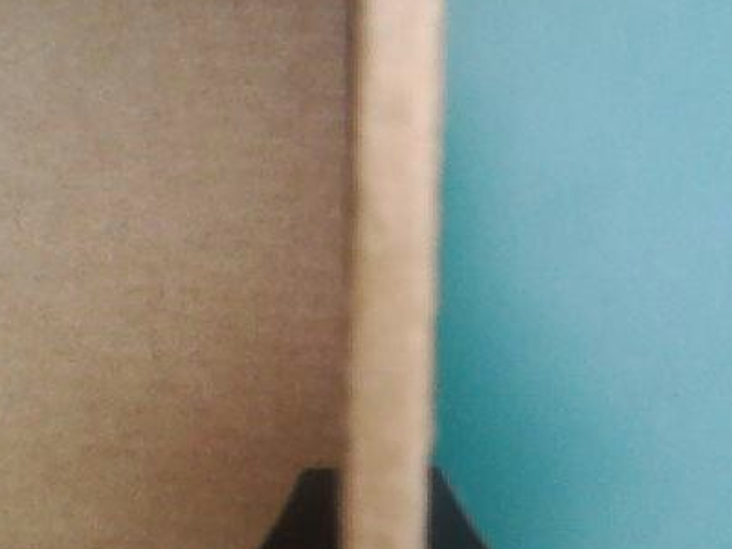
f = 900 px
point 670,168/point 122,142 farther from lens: Point 670,168
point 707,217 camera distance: 244 mm
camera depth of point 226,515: 151 mm
